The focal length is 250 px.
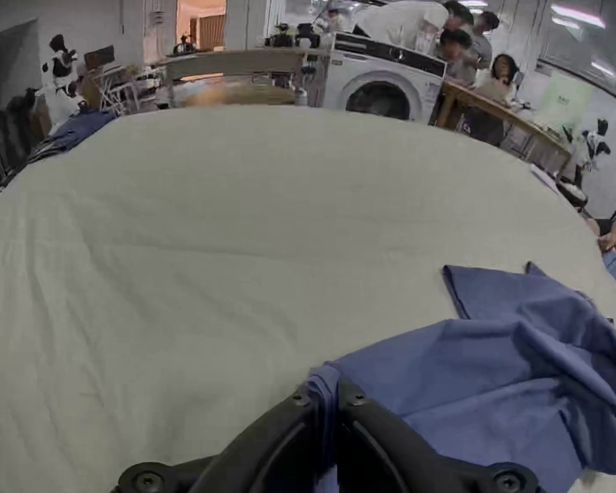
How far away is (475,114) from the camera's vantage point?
1.80 metres

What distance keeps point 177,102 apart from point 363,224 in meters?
1.57

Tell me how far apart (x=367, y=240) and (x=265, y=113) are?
20.51 inches

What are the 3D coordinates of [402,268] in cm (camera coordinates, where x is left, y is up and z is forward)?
(-9.7, -2.2, 24.0)

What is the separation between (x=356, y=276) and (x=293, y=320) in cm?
7.4

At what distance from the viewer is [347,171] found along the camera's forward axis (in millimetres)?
374

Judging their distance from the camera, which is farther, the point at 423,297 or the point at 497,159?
the point at 497,159

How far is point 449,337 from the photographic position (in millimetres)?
159

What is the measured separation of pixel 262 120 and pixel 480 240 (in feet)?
1.70

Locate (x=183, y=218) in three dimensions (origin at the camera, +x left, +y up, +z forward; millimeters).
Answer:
(142, 34, 261)

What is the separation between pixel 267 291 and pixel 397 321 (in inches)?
4.59

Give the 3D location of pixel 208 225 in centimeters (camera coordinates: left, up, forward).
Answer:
(10.8, 2.5, 25.7)

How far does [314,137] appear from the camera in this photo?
1.559ft

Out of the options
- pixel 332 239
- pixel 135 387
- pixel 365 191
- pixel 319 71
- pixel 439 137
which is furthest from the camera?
pixel 319 71

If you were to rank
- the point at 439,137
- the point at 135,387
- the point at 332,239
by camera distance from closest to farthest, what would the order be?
the point at 135,387 < the point at 332,239 < the point at 439,137

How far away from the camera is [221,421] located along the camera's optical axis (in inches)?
5.24

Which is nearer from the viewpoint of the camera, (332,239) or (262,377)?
(262,377)

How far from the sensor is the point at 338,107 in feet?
3.65

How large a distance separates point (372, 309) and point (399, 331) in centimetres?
3.0

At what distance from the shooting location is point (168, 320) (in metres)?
0.18

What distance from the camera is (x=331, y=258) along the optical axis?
0.24 metres

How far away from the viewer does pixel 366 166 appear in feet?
1.30

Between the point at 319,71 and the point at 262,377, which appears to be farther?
the point at 319,71
